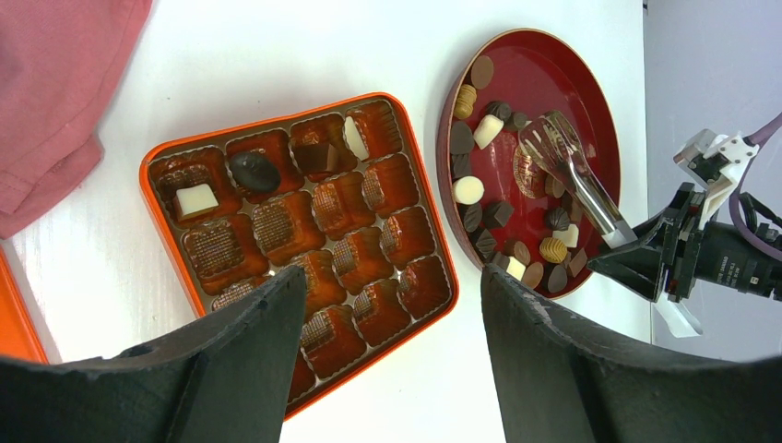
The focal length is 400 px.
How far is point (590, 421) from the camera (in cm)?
6.5
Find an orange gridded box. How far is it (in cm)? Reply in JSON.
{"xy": [346, 223], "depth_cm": 30.5}
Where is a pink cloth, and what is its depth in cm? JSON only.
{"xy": [69, 39], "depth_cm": 20.6}
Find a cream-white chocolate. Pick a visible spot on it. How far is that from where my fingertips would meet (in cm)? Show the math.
Where the fingertips would meet: at (392, 272), depth ≈ 14.9 cm
Cream-white chocolate: at (490, 126), depth ≈ 39.7 cm
Forward = object depth - fingertip depth = 39.7 - 14.9 = 24.8 cm
Right of the fingertips ≈ 9.4 cm
Down from the fingertips ≈ -11.4 cm
Straight-line distance = √(forward² + right² + down²) = √(24.8² + 9.4² + (-11.4)²) = 28.9 cm
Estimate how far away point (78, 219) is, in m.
0.240
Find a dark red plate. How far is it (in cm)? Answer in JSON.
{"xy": [544, 82], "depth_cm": 48.4}
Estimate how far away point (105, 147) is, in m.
0.247
